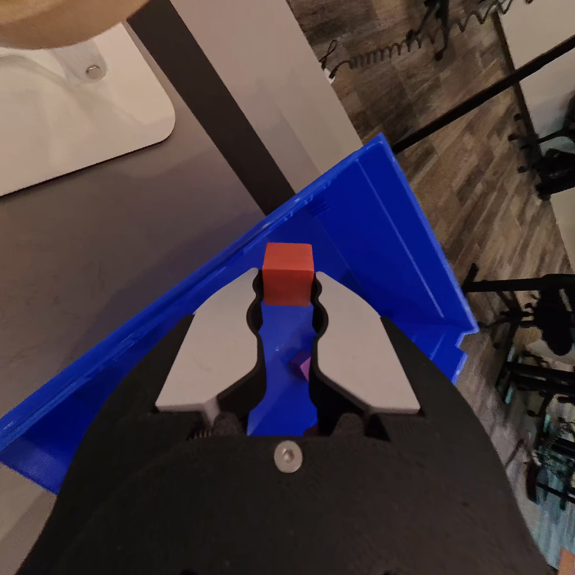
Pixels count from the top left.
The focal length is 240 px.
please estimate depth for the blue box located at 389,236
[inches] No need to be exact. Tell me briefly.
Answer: The distance from the camera to the blue box located at 389,236 is 9 in.
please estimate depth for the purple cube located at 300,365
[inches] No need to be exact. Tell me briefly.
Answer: The distance from the camera to the purple cube located at 300,365 is 9 in.
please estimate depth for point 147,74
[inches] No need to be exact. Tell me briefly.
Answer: The distance from the camera to point 147,74 is 8 in.
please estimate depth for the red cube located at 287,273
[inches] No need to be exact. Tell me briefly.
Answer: The distance from the camera to the red cube located at 287,273 is 5 in.
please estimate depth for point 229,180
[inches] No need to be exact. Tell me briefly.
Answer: The distance from the camera to point 229,180 is 9 in.
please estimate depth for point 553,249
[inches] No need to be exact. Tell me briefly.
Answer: The distance from the camera to point 553,249 is 131 in.
